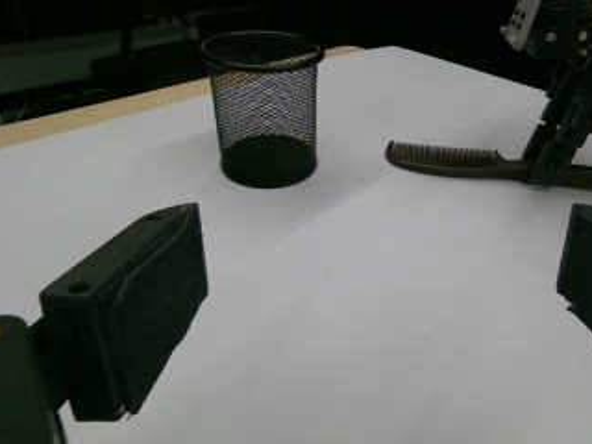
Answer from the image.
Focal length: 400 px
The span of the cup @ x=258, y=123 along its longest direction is 0.13m.
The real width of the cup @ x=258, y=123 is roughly 0.07m.
